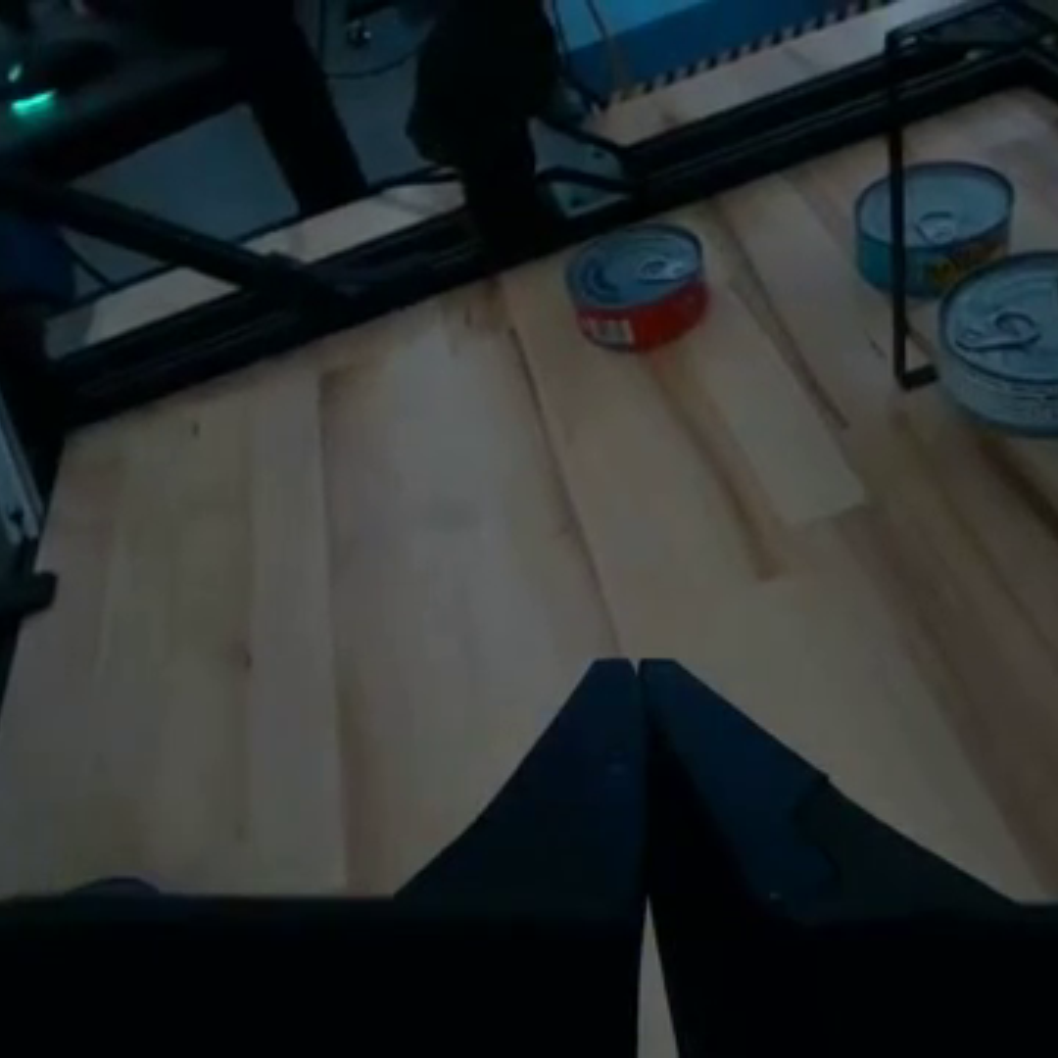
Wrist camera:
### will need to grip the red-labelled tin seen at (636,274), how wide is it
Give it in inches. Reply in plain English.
The width of the red-labelled tin seen at (636,274) is 3.2 in.

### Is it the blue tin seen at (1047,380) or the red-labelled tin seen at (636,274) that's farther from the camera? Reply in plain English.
Of the blue tin seen at (1047,380) and the red-labelled tin seen at (636,274), the one sitting further away is the red-labelled tin.

